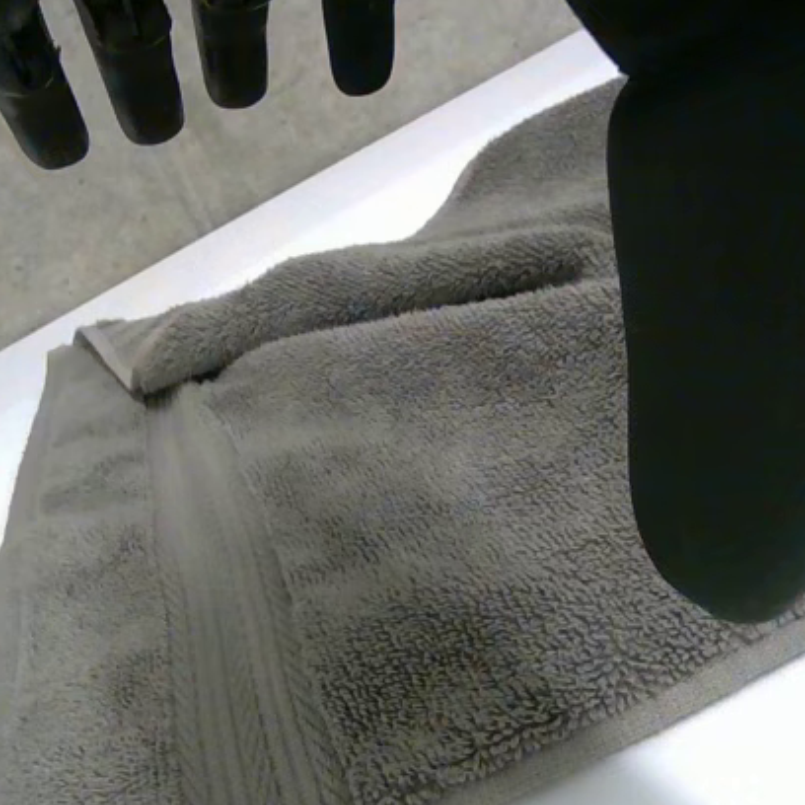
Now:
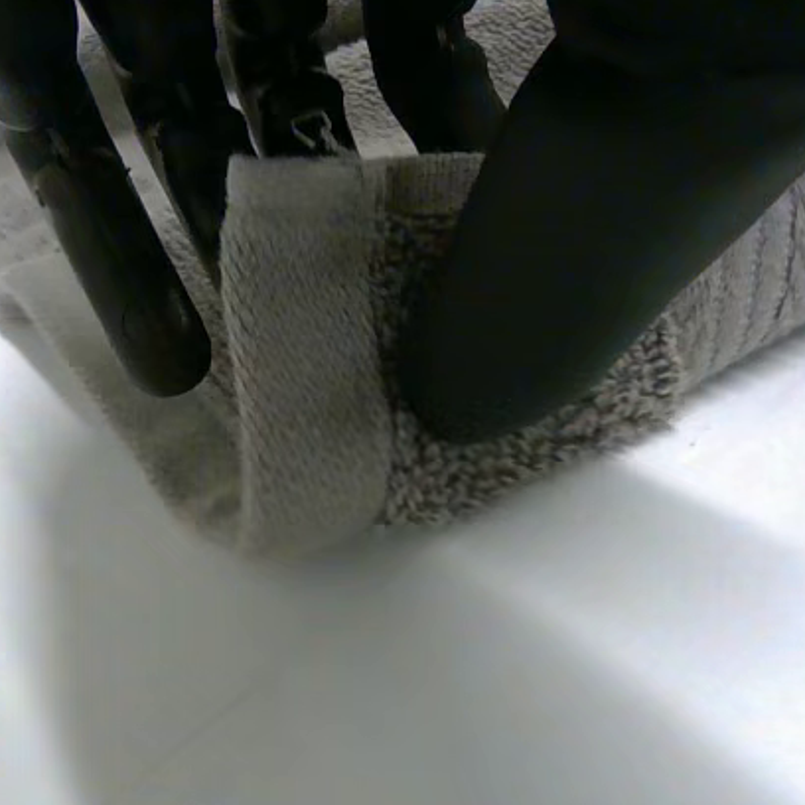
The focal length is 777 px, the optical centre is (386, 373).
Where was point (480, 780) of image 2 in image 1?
out of view
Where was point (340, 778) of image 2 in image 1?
out of view
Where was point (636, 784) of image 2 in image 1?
out of view
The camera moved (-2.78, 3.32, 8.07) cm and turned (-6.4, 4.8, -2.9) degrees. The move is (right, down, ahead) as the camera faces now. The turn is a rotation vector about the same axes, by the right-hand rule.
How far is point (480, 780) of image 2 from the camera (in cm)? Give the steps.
In image 1: out of view, so can't triangulate
Estimated depth: about 15.3 cm
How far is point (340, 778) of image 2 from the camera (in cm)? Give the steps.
In image 1: out of view, so can't triangulate
Estimated depth: about 15.5 cm
